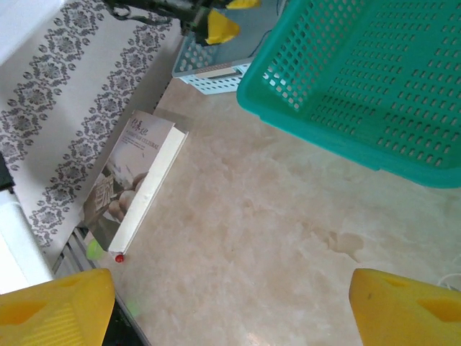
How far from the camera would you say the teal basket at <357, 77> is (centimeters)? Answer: The depth is 37.3 centimeters.
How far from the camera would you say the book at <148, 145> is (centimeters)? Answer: The depth is 55.2 centimeters.
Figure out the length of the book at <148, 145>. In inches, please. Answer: Somewhere around 10.6 inches.
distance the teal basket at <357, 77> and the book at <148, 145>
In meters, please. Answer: Close to 0.382 meters.
